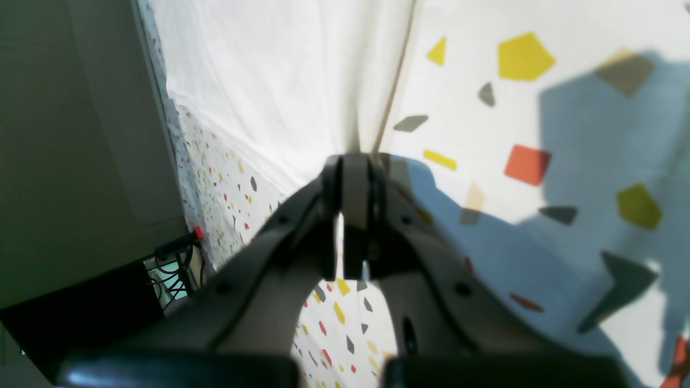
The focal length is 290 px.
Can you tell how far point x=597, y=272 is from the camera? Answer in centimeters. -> 8.3 cm
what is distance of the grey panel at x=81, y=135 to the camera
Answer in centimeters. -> 55.7 cm
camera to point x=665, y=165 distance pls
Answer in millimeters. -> 67 mm
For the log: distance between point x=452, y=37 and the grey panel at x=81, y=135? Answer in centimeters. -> 72.3 cm
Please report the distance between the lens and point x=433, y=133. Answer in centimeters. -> 11.1 cm
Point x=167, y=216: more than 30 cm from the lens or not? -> yes
